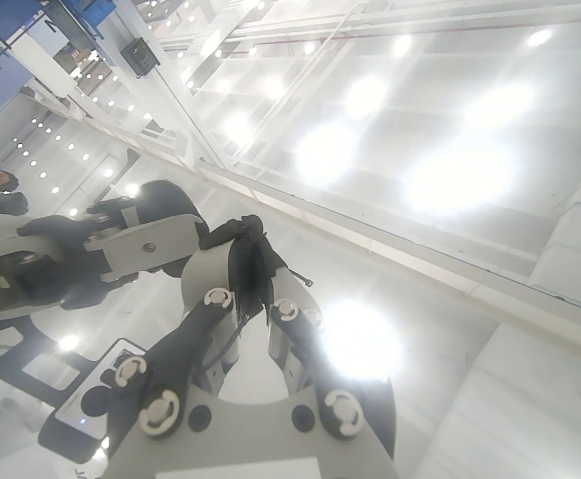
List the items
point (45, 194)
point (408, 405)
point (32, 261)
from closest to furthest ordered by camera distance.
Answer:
point (32, 261)
point (408, 405)
point (45, 194)

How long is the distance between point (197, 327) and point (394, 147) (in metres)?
4.986

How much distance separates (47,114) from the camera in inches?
205.41

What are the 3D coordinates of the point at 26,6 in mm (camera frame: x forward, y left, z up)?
(3457, 4346, 3836)

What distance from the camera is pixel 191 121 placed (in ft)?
17.402

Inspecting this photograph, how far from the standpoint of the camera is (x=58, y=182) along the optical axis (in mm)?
5060

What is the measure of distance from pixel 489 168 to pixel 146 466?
496.3 centimetres

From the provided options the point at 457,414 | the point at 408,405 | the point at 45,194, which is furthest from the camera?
the point at 45,194

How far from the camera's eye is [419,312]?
4.738 metres

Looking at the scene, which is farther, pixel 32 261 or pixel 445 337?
pixel 445 337

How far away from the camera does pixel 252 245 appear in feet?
0.381

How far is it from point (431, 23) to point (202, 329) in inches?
235.19

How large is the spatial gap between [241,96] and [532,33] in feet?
16.214

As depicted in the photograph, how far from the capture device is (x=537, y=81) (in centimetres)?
386.1

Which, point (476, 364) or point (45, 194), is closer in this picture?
point (476, 364)

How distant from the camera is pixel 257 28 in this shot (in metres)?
5.750

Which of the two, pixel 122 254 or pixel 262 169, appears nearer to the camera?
pixel 122 254

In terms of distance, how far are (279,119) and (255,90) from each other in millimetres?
1099

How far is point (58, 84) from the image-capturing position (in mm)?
4331

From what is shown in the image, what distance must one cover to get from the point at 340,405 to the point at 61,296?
0.465 feet

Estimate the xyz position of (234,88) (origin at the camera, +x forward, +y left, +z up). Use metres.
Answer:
(5.899, 1.452, 3.717)

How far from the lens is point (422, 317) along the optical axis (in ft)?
15.445

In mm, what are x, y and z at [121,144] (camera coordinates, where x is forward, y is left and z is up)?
(5832, 4510, 2512)
